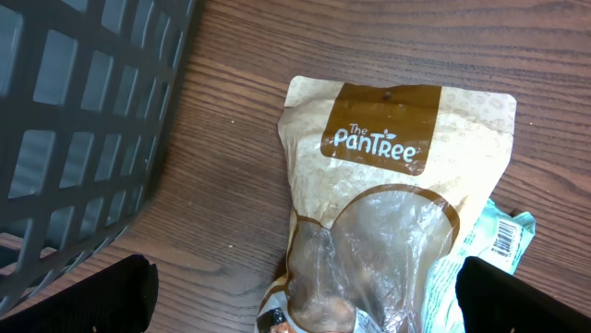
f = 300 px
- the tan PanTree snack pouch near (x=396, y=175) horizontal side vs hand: right
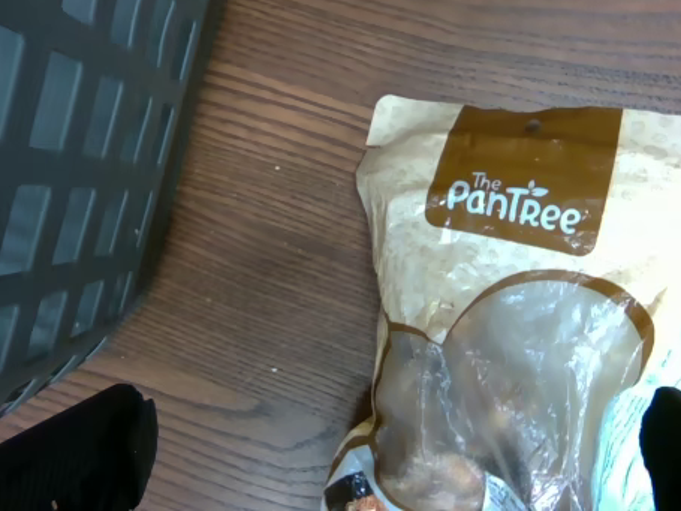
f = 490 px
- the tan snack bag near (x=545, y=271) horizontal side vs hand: right
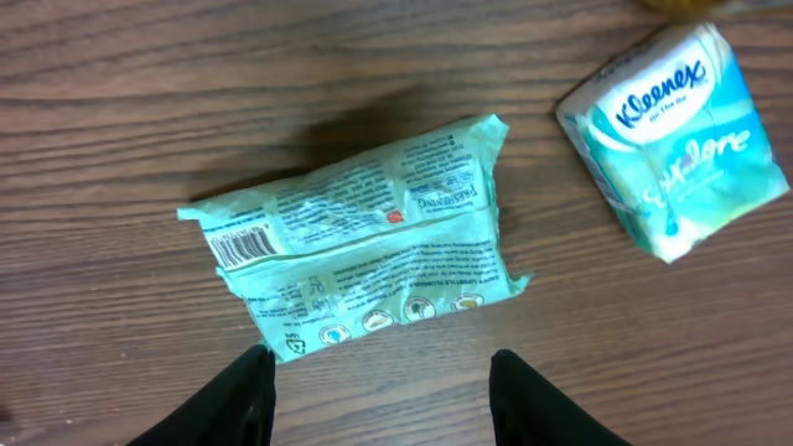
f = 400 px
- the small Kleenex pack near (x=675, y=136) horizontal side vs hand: right
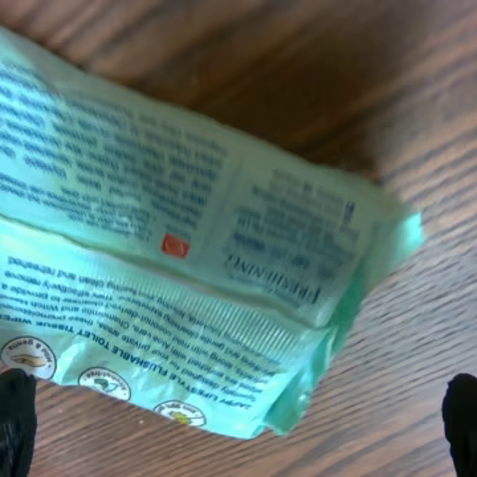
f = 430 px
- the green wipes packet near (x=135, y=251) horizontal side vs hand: left
